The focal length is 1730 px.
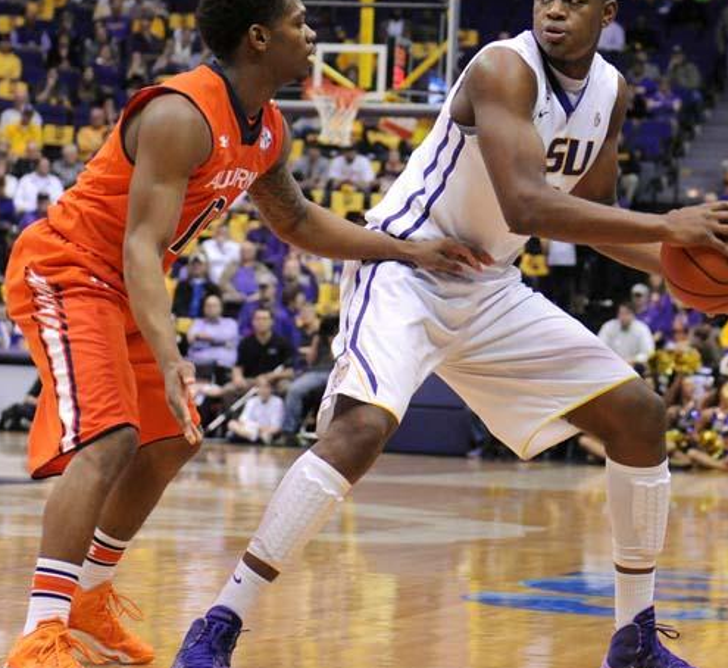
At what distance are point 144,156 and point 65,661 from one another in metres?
1.19

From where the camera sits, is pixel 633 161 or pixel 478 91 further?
pixel 633 161

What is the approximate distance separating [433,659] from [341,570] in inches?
79.6

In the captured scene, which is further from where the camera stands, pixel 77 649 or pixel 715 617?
pixel 715 617

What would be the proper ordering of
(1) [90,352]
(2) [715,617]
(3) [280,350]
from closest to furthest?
(1) [90,352], (2) [715,617], (3) [280,350]

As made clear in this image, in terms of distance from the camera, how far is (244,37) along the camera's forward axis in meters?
4.39

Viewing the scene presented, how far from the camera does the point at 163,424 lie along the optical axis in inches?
179

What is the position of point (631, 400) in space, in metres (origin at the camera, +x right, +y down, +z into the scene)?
(0.69, 0.17, 4.45)

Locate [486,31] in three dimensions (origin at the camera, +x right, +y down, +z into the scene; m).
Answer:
(1.64, -4.07, 23.20)

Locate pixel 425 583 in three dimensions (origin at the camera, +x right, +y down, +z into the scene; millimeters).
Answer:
(229, 925, 6418)

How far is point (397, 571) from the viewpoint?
6.75 meters

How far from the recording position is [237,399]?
15959mm

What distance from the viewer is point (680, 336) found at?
15.5 metres

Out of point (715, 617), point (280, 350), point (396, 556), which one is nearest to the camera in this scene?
point (715, 617)

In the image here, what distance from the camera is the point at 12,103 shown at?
2066 cm

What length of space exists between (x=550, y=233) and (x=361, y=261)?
0.65 metres

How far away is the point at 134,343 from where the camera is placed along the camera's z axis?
4446 mm

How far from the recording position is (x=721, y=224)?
410 cm

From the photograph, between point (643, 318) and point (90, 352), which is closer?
point (90, 352)

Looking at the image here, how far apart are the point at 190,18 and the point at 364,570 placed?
17067 mm

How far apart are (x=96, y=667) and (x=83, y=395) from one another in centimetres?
80

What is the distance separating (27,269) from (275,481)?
7054 millimetres

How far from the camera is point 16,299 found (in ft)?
14.3
